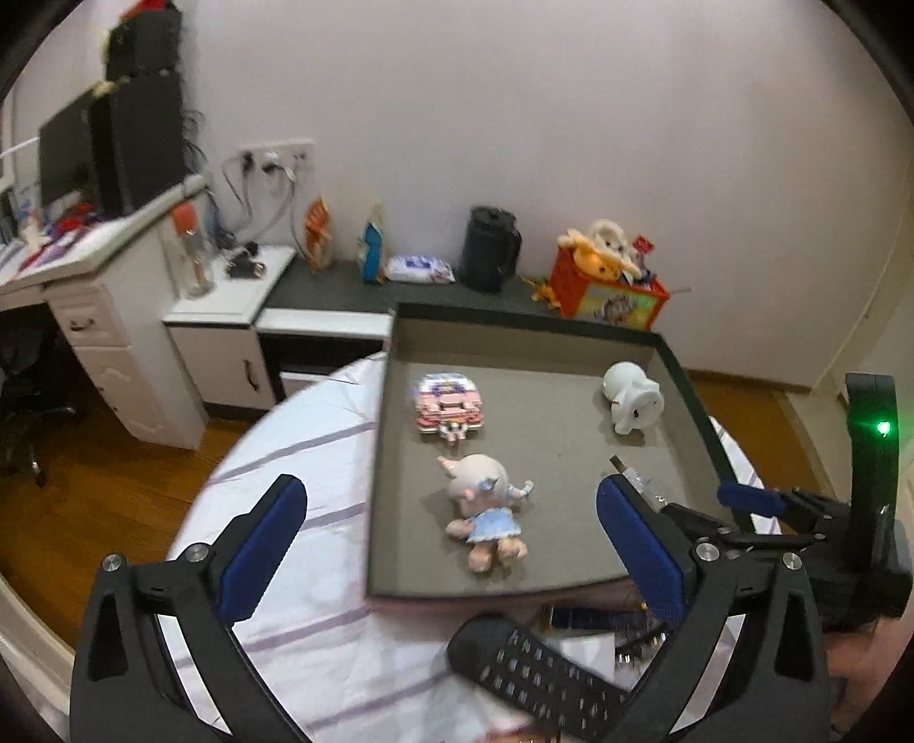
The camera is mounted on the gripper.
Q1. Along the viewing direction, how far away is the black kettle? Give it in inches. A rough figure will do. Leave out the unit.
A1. 34

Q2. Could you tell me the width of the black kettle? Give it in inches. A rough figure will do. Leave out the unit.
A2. 6

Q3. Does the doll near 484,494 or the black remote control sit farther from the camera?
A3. doll

